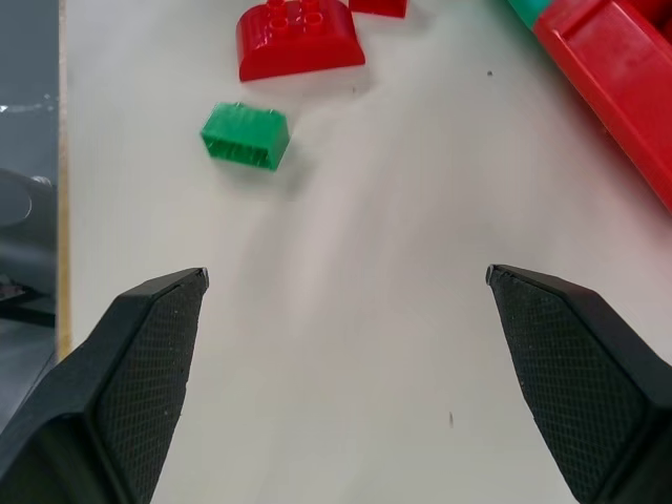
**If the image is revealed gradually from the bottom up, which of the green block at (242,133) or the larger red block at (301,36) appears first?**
the green block

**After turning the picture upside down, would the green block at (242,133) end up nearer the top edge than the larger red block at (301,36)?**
yes

